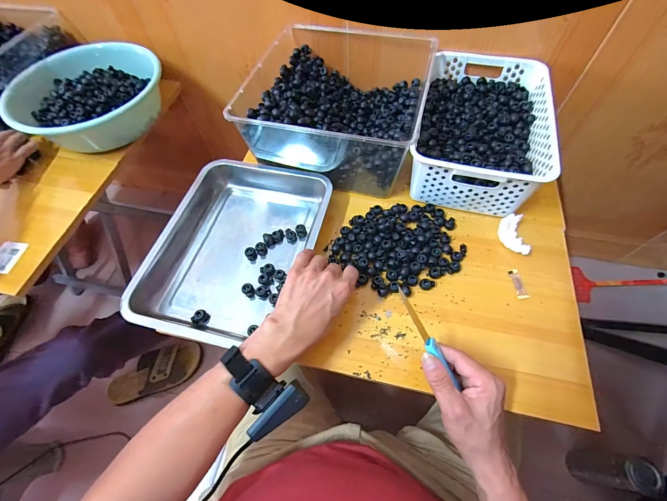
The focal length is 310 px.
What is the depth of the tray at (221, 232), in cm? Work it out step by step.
Edge pixels: (284, 168), (176, 337)
Actual span: about 32.8 cm
Span in the image = sqrt((284 - 176)^2 + (337 - 168)^2) = 201 px
Distance = focal length * actual span / span in the image = 310 * 32.8 / 201 = 50.6 cm
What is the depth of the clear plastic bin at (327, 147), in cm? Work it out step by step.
Edge pixels: (235, 92), (415, 135)
Actual span: about 35.3 cm
Span in the image = sqrt((415 - 235)^2 + (135 - 92)^2) = 185 px
Distance = focal length * actual span / span in the image = 310 * 35.3 / 185 = 59.2 cm
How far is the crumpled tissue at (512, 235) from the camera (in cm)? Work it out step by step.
Edge pixels: (514, 213), (514, 252)
Actual span: about 6.2 cm
Span in the image = 252 - 213 = 39 px
Distance = focal length * actual span / span in the image = 310 * 6.2 / 39 = 49.3 cm
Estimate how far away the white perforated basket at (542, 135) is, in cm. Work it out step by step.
Edge pixels: (484, 55), (486, 215)
Actual span: about 28.4 cm
Span in the image = sqrt((486 - 484)^2 + (215 - 55)^2) = 160 px
Distance = focal length * actual span / span in the image = 310 * 28.4 / 160 = 55.0 cm
